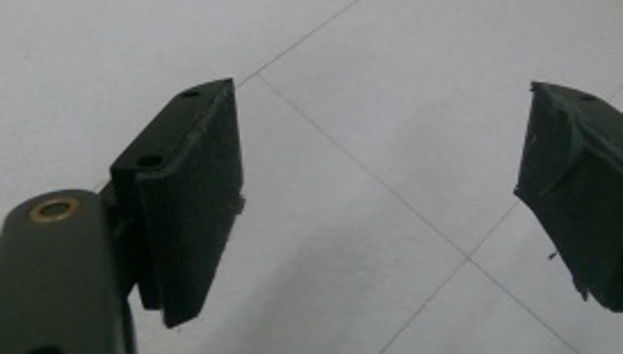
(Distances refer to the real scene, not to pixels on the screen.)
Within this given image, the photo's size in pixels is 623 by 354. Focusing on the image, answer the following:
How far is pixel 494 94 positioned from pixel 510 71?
0.012 m

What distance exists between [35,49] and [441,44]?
0.145m

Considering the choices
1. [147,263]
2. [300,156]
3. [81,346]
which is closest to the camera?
[81,346]

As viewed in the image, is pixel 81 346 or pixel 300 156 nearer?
pixel 81 346

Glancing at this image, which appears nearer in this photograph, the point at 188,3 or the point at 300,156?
the point at 300,156

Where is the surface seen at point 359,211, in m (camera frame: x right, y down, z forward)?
(0.014, 0.010, 0.145)

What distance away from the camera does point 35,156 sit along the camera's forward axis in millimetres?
161

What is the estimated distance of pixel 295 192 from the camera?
14.9 centimetres

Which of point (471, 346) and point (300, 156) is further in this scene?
point (300, 156)

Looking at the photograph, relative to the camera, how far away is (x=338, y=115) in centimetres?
16.2

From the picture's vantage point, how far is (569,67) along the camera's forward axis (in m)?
0.164

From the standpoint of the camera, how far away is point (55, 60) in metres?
0.180

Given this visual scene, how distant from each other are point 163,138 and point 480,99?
0.111 m

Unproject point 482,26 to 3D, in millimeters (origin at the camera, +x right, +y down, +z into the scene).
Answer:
(63, -55, 175)

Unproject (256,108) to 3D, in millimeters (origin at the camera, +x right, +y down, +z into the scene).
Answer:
(-18, -23, 165)

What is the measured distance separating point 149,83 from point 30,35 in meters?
0.053

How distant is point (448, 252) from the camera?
13.7 centimetres

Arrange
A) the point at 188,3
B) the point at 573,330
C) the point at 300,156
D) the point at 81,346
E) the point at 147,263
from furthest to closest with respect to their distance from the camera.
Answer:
the point at 188,3, the point at 300,156, the point at 573,330, the point at 147,263, the point at 81,346

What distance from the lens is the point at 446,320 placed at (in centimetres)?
12.9

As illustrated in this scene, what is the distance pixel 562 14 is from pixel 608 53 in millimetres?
23

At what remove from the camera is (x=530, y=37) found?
172mm

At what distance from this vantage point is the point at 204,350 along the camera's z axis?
13.0 cm

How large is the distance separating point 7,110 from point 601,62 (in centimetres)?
20.2
